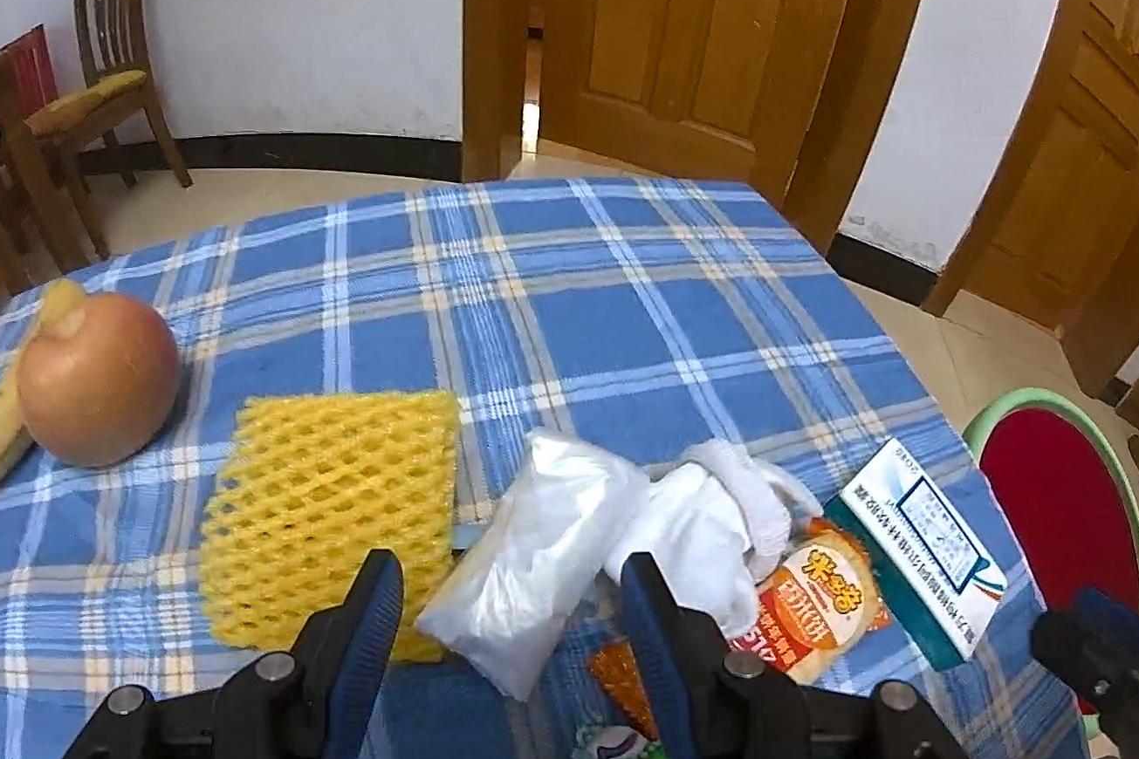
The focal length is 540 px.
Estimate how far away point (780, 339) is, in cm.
24.6
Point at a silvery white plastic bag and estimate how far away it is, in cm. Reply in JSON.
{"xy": [502, 610], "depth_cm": 12.6}
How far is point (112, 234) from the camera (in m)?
1.25
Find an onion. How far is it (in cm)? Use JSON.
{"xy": [99, 378], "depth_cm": 15.0}
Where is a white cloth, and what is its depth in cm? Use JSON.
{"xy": [715, 523], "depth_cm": 13.7}
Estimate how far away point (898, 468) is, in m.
0.18
